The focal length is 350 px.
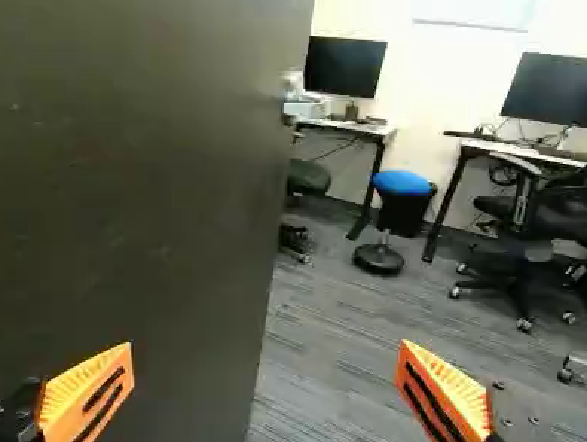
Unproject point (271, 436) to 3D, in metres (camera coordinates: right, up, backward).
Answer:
(-0.071, -0.709, -1.075)

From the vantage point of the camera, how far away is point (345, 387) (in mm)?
1341

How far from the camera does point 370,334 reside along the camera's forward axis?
169.9cm

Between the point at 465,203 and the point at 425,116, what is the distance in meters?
0.73

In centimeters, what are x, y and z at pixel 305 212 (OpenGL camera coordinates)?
(9.5, 7.3, -319.7)

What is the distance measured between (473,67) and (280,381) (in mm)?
2522

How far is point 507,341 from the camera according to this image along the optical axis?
181.8cm

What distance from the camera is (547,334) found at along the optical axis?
1.95 metres

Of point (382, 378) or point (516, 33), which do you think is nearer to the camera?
point (382, 378)

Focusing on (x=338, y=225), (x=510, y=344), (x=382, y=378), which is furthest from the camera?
(x=338, y=225)

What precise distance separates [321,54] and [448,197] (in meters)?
1.40

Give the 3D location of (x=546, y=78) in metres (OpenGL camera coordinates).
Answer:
(1.469, 0.820, -2.357)

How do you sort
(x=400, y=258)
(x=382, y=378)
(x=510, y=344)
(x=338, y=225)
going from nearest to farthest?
(x=382, y=378) < (x=510, y=344) < (x=400, y=258) < (x=338, y=225)

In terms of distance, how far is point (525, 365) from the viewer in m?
1.66

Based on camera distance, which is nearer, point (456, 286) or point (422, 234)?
point (456, 286)

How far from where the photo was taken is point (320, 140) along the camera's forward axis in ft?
10.65

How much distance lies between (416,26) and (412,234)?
1.48 m

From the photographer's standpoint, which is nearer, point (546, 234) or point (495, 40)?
point (546, 234)

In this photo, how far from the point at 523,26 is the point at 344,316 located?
2240mm

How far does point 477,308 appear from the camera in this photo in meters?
2.08

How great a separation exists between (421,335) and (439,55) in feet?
6.65

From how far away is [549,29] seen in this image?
2.56 meters

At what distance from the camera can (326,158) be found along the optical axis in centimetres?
326.6
